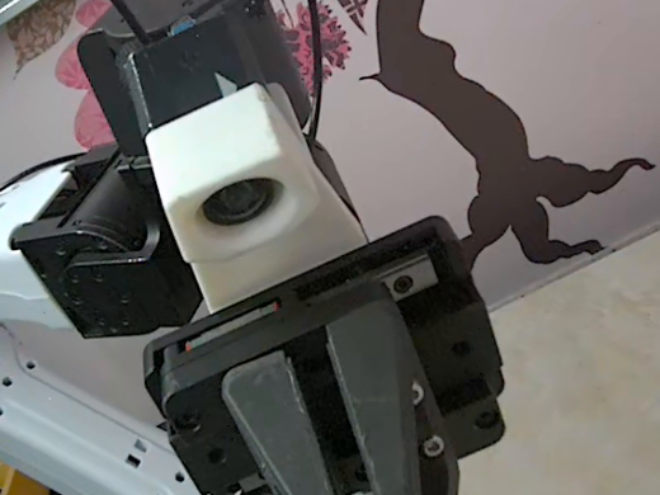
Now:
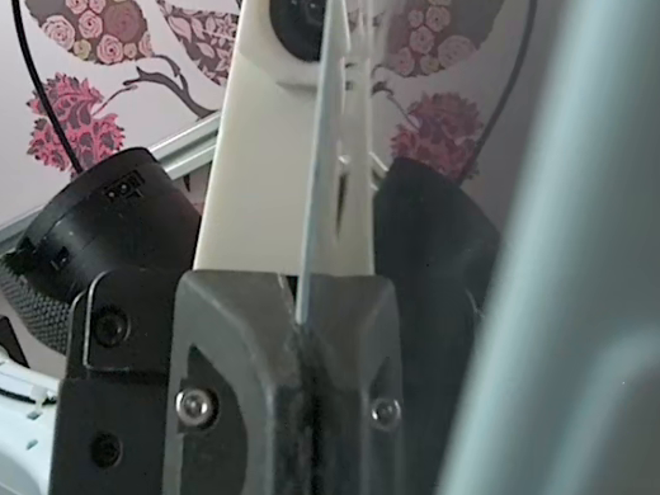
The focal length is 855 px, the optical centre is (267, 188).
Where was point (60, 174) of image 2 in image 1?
out of view
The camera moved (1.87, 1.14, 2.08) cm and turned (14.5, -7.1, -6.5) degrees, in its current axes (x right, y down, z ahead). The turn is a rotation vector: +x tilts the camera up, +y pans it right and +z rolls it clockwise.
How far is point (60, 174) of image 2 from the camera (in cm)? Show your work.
In image 1: out of view, so can't triangulate
Depth ≈ 71.7 cm
